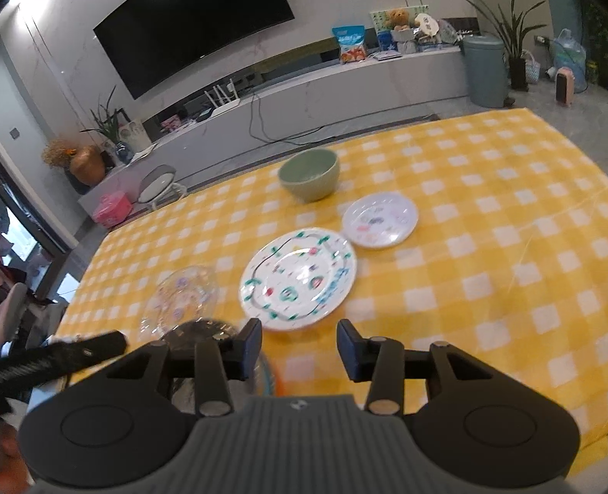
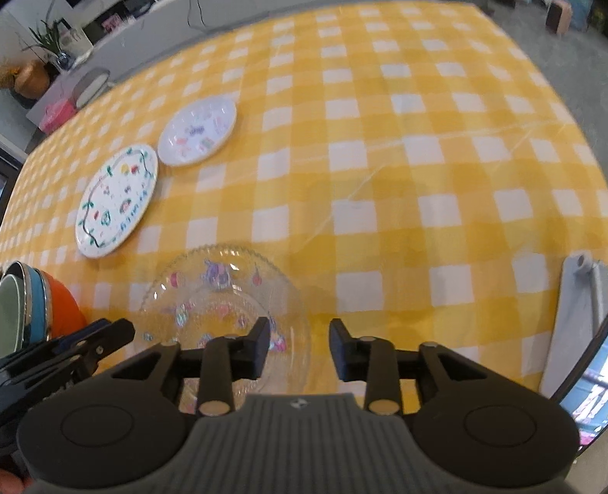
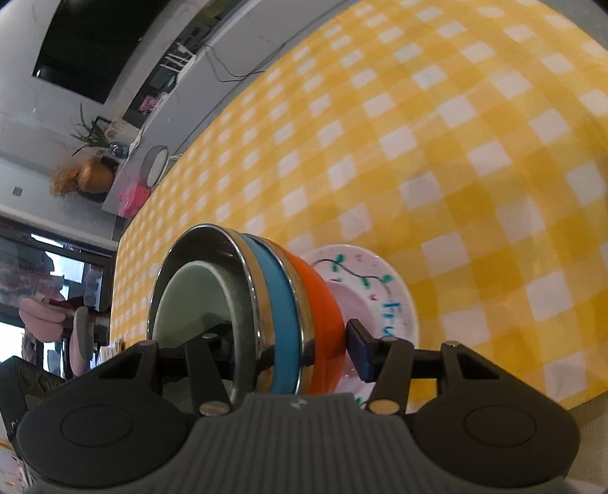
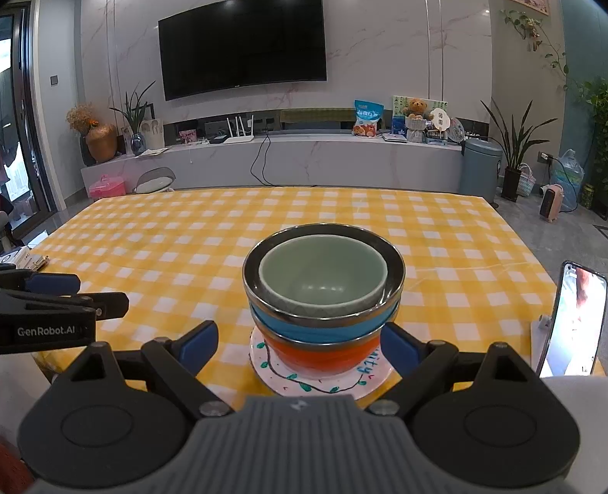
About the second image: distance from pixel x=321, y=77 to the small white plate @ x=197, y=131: 0.15 m
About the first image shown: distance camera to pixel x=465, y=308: 0.25 m
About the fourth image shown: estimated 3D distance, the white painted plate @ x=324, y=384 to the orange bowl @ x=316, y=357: 0.06 m
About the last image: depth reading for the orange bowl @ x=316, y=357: 0.20 m
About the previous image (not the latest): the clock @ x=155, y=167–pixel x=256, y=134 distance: 1.44 m
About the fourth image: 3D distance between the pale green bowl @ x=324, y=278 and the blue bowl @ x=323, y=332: 0.07 m
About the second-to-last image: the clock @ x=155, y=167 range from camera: 1.54 m
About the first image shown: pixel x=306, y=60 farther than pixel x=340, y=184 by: 1.12 m
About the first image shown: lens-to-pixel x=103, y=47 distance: 1.25 m
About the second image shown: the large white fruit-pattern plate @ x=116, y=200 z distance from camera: 0.28 m
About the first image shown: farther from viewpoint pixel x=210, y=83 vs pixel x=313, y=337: pixel x=210, y=83
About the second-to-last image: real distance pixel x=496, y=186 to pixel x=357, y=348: 0.16 m
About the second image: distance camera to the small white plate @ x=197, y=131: 0.29 m
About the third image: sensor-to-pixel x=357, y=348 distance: 0.11 m
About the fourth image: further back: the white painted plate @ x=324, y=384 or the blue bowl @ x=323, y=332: the white painted plate
